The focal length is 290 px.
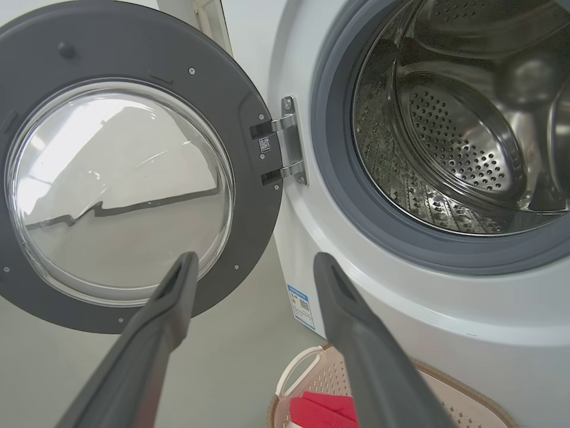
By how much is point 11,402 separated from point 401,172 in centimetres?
94.0

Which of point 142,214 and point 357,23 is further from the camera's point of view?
point 142,214

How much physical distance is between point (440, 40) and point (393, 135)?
16.5 centimetres

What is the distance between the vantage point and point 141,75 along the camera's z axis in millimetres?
316

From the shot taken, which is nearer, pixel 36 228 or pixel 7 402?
pixel 36 228

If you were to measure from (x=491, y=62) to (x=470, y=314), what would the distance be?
14.85 inches

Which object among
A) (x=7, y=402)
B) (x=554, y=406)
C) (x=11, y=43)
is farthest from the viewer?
(x=7, y=402)

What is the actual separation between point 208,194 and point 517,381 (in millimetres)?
411

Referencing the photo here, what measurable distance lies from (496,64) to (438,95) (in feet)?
0.290

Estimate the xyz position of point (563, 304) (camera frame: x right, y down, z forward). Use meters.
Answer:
(0.251, 0.082, 0.283)

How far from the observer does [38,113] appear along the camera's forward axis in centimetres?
28.5

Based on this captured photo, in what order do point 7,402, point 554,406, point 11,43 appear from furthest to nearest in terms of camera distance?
point 7,402
point 554,406
point 11,43

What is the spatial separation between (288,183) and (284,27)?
0.712 feet

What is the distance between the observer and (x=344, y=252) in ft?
1.540

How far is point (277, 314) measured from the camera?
70.0cm

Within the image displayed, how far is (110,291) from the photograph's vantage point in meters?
0.378

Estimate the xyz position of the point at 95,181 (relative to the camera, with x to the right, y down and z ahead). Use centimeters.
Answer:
(-23.2, -4.0, 32.8)

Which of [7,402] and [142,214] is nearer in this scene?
[142,214]

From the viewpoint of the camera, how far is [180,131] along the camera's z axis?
35.2 centimetres

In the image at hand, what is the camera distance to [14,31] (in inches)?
9.98

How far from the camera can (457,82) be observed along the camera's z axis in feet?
1.677

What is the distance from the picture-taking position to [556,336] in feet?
0.949

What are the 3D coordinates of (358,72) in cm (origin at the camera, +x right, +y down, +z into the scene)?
(9.1, -17.4, 36.9)
